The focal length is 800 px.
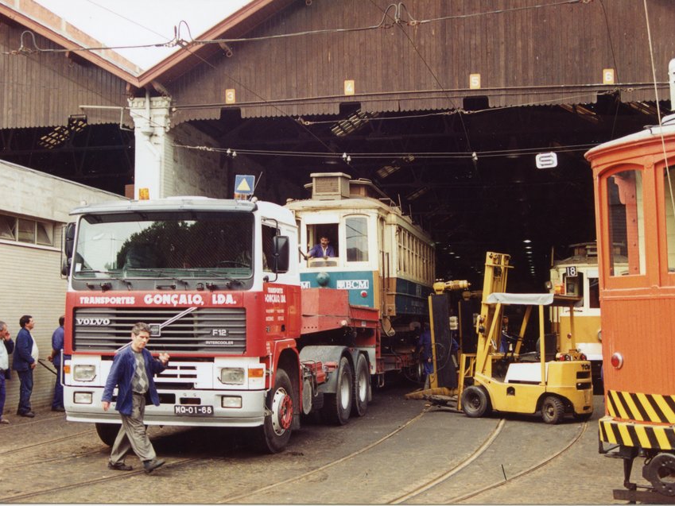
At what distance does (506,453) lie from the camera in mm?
10086

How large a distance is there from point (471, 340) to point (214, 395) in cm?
807

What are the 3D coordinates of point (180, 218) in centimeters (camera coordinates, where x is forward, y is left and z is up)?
(977, 191, 43)

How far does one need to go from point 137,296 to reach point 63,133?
17131 mm

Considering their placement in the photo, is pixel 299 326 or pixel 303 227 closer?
pixel 299 326

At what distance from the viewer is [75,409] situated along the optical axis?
9382 mm

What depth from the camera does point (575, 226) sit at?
35.6 metres

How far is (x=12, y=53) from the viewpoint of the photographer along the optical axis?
19356 mm

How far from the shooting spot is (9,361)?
1421 cm

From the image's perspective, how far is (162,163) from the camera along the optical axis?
19.4m

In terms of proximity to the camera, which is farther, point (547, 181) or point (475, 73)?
point (547, 181)

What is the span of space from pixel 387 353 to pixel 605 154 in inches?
475

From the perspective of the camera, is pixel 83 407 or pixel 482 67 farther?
pixel 482 67

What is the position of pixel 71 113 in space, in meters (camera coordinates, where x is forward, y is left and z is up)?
(19.77, 6.52, 3.42)

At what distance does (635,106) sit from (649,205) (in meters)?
13.8

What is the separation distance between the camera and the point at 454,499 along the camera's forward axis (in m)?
7.37

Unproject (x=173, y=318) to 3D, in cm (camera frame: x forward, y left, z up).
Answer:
(928, 189, -75)

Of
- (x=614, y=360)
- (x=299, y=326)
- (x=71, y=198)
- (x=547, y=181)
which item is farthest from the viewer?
(x=547, y=181)

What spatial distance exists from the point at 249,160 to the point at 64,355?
16191 mm

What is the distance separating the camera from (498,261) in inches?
563

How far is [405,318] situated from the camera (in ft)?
66.1

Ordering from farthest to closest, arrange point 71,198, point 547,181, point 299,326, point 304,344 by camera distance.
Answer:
point 547,181, point 71,198, point 304,344, point 299,326

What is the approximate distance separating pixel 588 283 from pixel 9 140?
16269 mm
